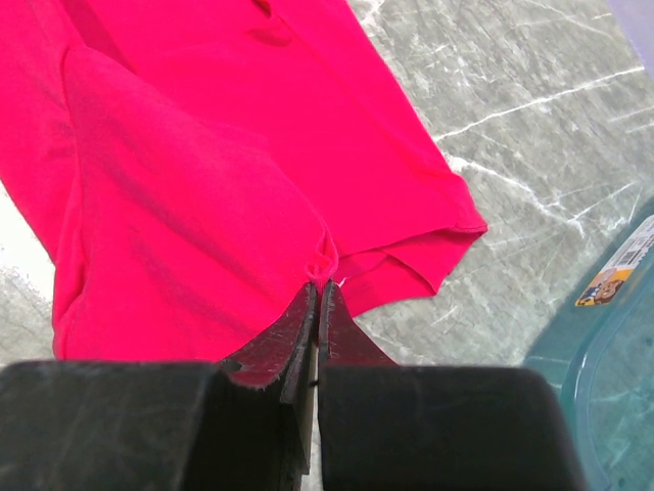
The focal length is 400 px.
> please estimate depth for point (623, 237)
That's 40.0 centimeters.
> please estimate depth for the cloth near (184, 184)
That's 22.8 centimeters.
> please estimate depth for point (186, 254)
That's 23.8 centimeters.
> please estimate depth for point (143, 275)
That's 24.3 centimeters.
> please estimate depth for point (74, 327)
That's 24.0 centimeters.
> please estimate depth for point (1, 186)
That's 25.1 centimeters.
